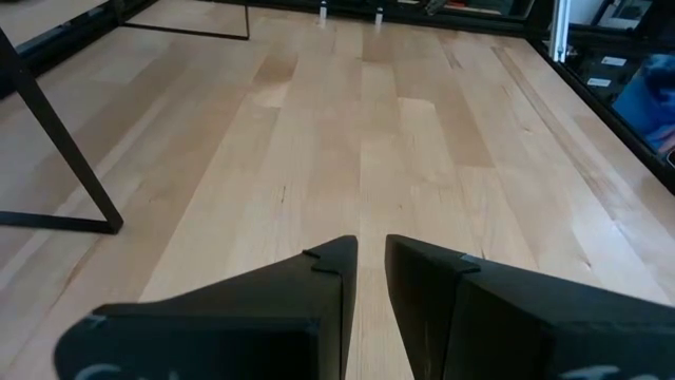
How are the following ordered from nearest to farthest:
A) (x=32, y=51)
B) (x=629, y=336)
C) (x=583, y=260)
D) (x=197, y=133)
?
1. (x=629, y=336)
2. (x=583, y=260)
3. (x=197, y=133)
4. (x=32, y=51)

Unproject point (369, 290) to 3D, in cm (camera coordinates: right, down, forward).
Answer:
(2.0, 6.7, 23.5)

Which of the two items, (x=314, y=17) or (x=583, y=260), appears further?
(x=314, y=17)

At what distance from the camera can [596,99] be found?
0.52 meters

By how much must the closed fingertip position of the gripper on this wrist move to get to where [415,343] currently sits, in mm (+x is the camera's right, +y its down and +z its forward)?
(8, 17, -27)

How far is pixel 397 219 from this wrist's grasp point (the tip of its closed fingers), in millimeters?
184

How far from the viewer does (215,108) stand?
15.33 inches

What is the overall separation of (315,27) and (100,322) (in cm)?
66.9

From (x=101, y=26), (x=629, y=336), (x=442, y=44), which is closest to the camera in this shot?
(x=629, y=336)

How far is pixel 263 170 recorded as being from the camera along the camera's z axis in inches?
12.50

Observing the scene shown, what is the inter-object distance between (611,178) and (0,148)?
1.993ft

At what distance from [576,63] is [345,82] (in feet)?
1.99

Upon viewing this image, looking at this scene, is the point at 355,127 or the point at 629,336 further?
the point at 355,127

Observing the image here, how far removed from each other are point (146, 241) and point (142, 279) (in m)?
0.03

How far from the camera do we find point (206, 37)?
54.1 cm

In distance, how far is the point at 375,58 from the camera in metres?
0.55

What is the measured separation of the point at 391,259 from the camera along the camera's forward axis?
0.10 metres

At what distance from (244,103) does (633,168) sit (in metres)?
0.46

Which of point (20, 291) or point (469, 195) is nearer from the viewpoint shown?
point (20, 291)

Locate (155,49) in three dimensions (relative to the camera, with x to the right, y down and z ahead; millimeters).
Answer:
(-267, -209, 490)

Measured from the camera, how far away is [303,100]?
42.1 cm

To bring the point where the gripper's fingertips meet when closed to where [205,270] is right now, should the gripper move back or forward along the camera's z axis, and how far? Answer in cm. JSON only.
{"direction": "forward", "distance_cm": 12.3}

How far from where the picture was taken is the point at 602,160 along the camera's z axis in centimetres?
39.3

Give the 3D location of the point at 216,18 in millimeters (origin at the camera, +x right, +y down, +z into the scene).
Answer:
(-221, -313, 606)

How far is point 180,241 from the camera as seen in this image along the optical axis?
0.817 ft

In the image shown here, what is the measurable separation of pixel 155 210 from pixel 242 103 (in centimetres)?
18.1

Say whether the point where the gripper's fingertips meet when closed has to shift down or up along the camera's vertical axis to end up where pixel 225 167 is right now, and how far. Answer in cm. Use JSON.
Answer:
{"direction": "up", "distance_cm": 4.3}
